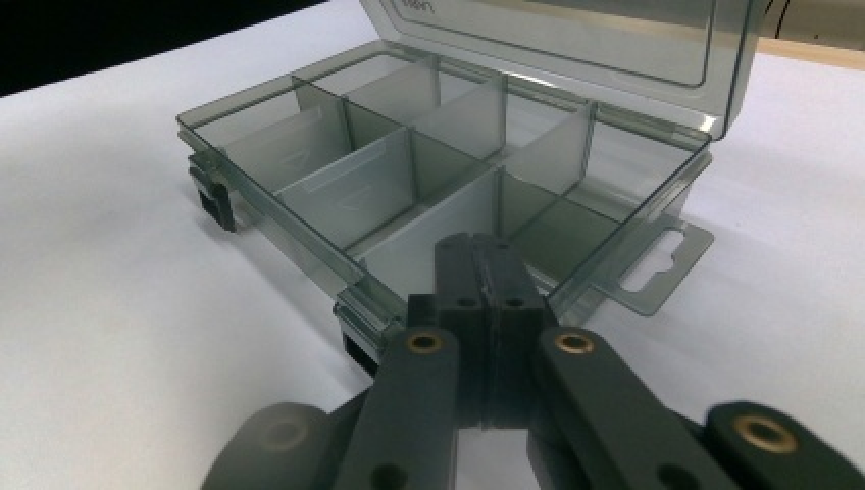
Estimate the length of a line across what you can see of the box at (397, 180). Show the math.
Real size ≈ 19.9 cm
Edge pixels: (194, 180), (692, 180)
Size in the image = 692 - 194 = 498 px
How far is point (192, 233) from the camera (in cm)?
21.1
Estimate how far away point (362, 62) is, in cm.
26.2
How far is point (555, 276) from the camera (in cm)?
16.3
